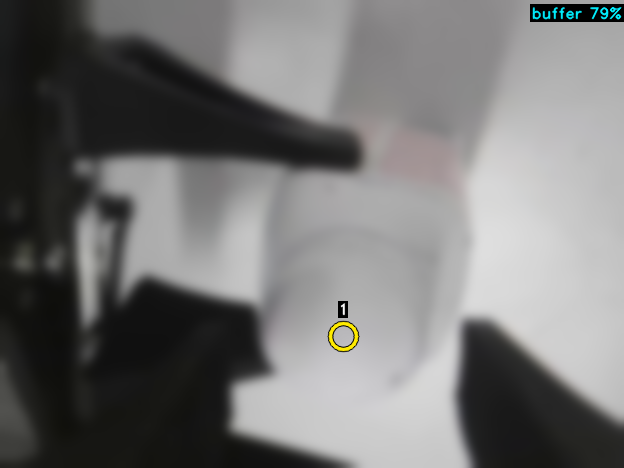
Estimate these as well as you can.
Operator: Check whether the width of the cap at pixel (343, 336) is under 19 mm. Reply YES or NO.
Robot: NO
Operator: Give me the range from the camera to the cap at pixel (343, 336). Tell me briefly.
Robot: 119 mm or so.
